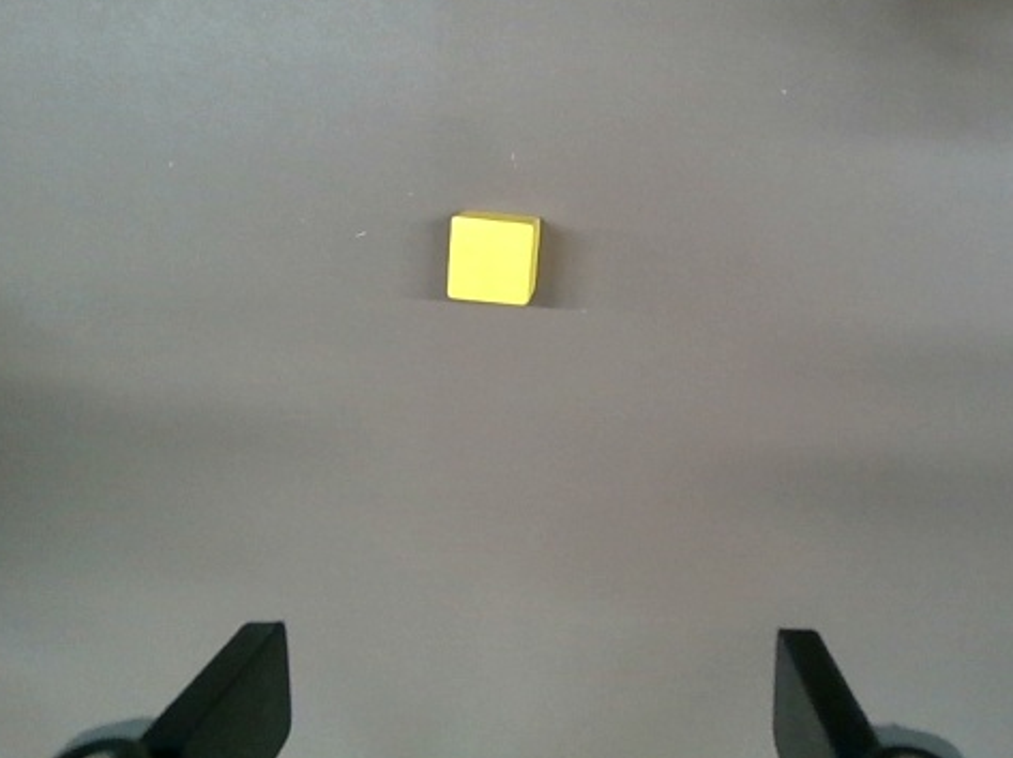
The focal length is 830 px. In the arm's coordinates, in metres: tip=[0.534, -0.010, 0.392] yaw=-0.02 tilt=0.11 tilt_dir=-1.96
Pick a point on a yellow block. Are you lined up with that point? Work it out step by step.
Yellow block: pixel (495, 247)
Spot straight below the gripper: (596, 307)
Offset right in the picture ≈ -0.057 m
Offset up in the picture ≈ 0.045 m
Picture right, in the arm's axes = (cos(yaw), sin(yaw)) = (cos(-0.02), sin(-0.02)) = (1.000, -0.020)
Picture up, in the arm's axes = (-sin(yaw), cos(yaw)) = (0.020, 1.000)
Move = offset right × picture right + offset up × picture up = -0.057 × (1.000, -0.020) + 0.045 × (0.020, 1.000) = (-0.056, 0.046) m
New position = tip + move = (0.534, -0.010) + (-0.056, 0.046) = (0.478, 0.036) m
Distance to move = √((-0.056)² + 0.046²) = 0.072 m
Lined up (within 0.02 m)? 0.072 ≥ 0.02, so no
